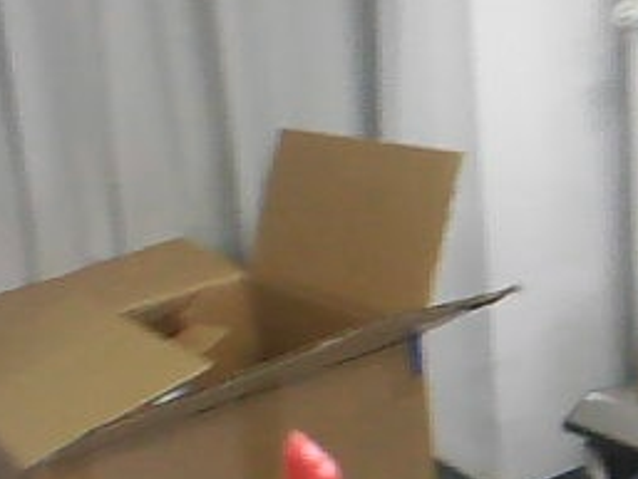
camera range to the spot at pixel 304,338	1.658 metres
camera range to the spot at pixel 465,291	2.101 metres
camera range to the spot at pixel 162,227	1.923 metres
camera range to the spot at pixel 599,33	2.024 metres
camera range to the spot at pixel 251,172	1.881 metres
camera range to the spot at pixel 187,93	1.881 metres
